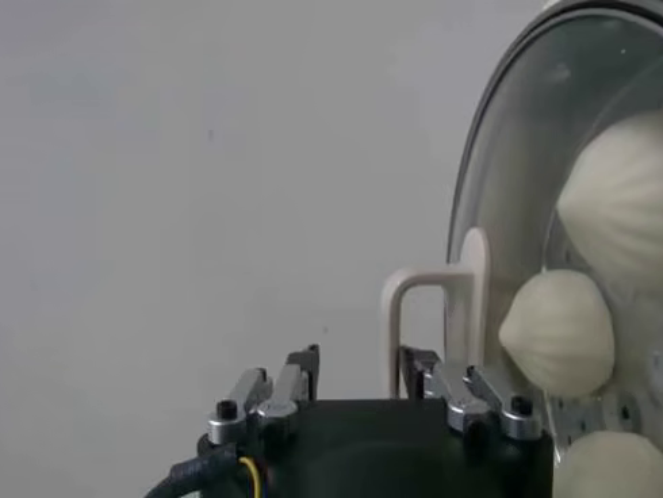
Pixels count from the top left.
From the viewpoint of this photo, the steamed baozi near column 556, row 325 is 257 millimetres away.
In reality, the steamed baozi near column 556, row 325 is 64 millimetres wide.
